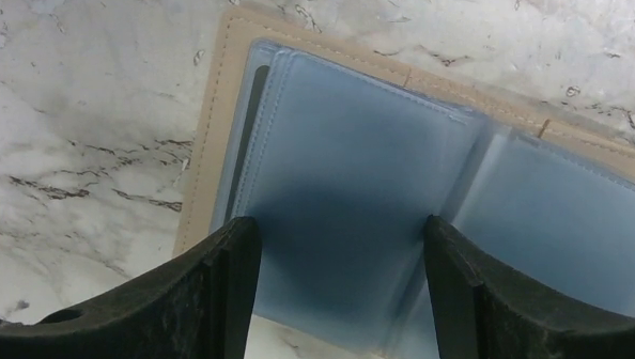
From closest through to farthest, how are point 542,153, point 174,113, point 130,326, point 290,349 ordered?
point 130,326, point 542,153, point 174,113, point 290,349

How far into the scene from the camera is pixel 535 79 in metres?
0.135

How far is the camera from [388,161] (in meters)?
0.145

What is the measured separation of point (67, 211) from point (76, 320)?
0.124 m

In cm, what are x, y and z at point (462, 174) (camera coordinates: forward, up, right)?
(14.3, 0.2, 4.6)

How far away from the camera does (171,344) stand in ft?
0.267

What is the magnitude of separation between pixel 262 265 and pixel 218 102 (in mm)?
58

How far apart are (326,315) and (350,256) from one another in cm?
2.7

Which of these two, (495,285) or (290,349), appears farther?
(290,349)

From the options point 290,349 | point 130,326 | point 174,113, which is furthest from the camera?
point 290,349

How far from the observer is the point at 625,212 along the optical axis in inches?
5.38

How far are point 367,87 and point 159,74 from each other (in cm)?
6.9

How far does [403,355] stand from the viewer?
0.566ft

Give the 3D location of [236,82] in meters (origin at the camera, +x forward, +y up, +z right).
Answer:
(0.152, 0.031, -0.026)

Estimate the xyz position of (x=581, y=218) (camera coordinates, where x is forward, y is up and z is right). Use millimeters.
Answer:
(140, -12, 83)

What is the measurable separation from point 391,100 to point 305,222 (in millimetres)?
50

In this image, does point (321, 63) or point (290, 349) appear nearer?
point (321, 63)

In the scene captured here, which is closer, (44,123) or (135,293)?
(135,293)

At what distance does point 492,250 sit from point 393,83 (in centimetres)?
6.3

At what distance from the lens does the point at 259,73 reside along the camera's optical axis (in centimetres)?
14.7

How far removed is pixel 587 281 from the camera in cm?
14.5

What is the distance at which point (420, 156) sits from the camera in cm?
14.2

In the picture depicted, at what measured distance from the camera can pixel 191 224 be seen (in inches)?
6.80
